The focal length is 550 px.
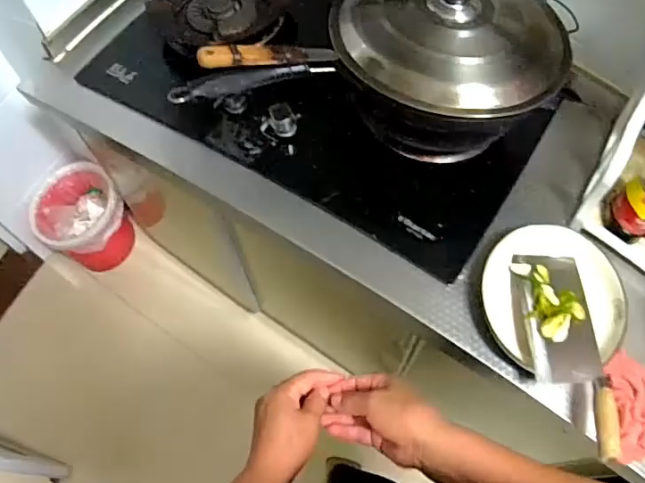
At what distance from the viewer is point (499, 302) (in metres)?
0.652

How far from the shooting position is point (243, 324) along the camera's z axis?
1.512 metres

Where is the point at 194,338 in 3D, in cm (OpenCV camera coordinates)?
(-37.0, 27.8, 154.2)

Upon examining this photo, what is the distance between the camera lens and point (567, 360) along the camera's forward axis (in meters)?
0.603

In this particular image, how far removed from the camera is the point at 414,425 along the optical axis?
0.443 metres

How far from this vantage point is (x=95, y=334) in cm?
160.8

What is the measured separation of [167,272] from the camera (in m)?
1.583

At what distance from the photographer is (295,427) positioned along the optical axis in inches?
18.47

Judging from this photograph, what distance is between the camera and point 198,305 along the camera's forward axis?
1548 mm

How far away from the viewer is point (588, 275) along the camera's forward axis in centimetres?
67.2
